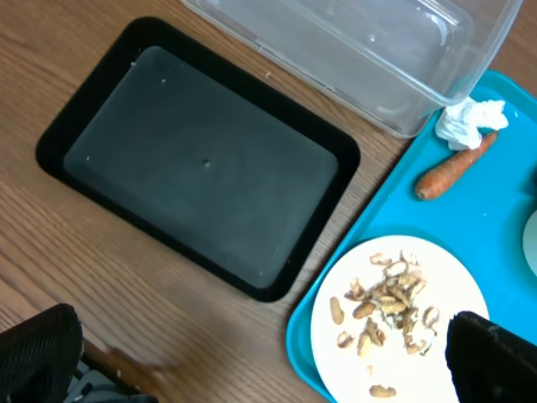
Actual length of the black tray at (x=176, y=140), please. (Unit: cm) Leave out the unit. 27.5
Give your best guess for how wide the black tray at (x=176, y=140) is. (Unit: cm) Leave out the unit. 19.1
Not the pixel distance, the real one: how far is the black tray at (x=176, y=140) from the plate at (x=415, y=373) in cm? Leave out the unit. 33.9
